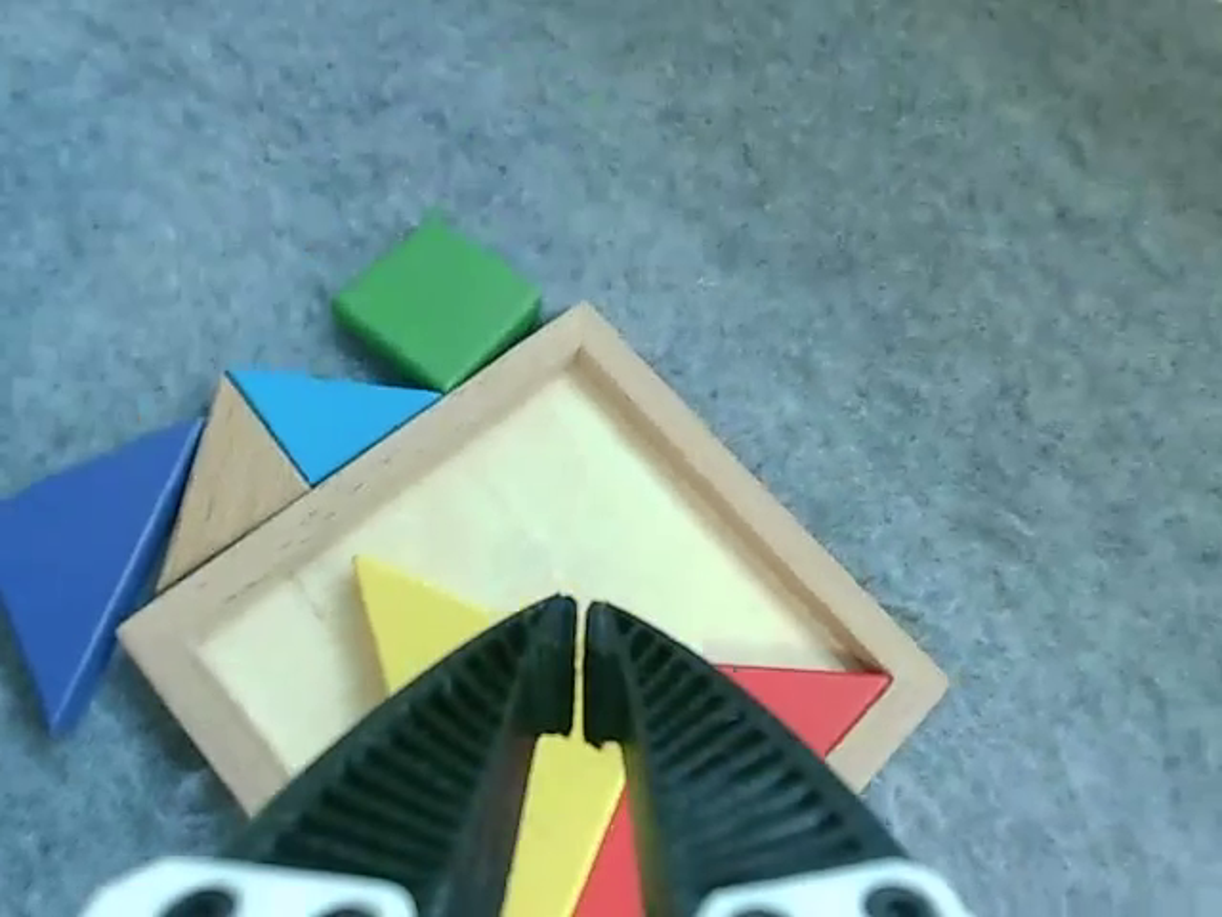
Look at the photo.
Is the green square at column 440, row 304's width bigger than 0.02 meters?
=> yes
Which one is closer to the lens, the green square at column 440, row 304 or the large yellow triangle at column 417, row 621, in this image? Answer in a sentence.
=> The nearer to the camera, of the green square at column 440, row 304 and the large yellow triangle at column 417, row 621, is the large yellow triangle.
